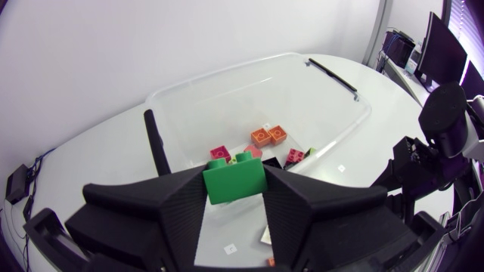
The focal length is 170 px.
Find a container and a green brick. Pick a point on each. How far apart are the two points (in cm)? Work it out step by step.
Container: at (226, 98), depth ≈ 28.0 cm
Green brick: at (235, 177), depth ≈ 8.4 cm
Difference across the image ≈ 7.0 cm
Depth difference = 28.0 − 8.4 = 19.6 cm
Total distance = √(difference across the image² + depth difference²) = √(7.0² + 19.6²) = 20.8 cm
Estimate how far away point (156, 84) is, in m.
0.482
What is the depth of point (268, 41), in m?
0.589
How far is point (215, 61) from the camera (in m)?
0.541
